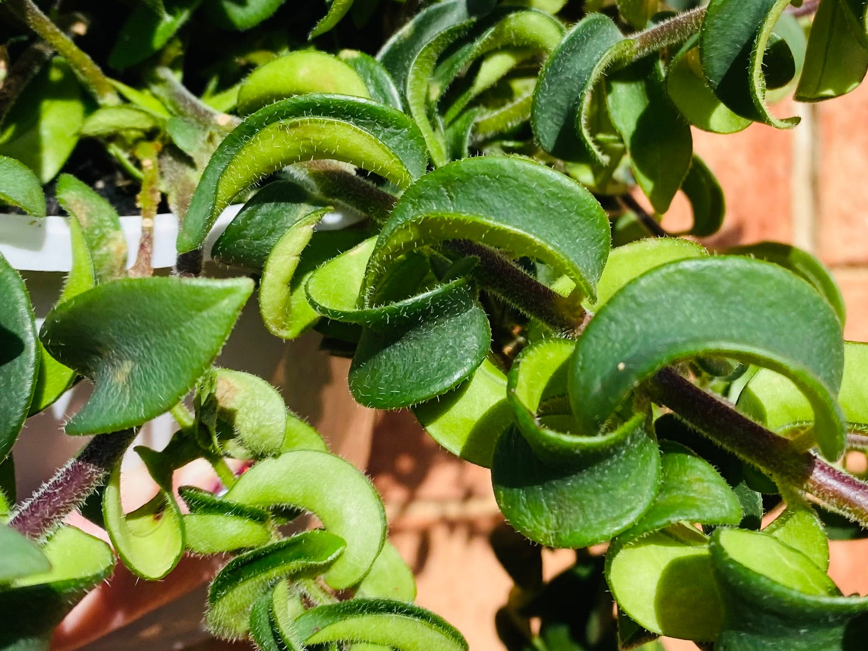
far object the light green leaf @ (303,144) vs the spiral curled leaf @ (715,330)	The light green leaf.
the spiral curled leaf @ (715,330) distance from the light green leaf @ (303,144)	9.3 centimeters.
